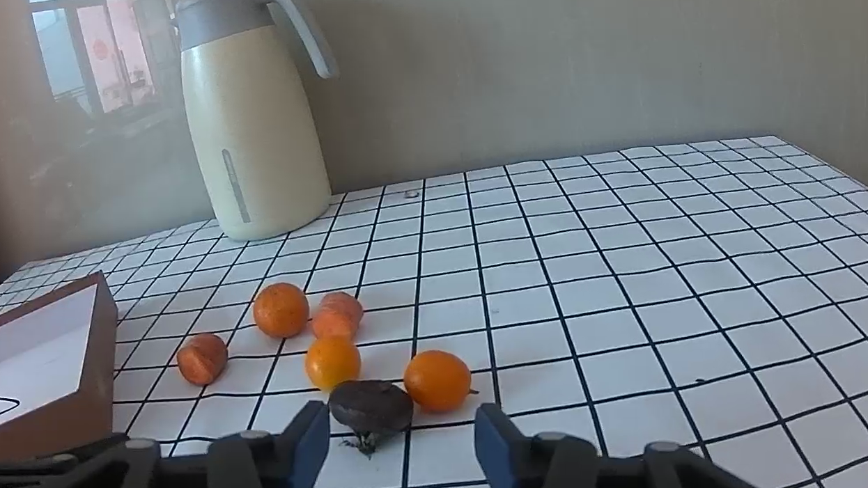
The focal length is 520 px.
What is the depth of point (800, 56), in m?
0.475
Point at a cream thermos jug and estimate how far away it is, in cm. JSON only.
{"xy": [254, 136], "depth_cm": 47.4}
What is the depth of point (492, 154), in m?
0.585
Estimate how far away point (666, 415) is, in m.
0.224
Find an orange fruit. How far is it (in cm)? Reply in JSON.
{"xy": [436, 378], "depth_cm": 25.2}
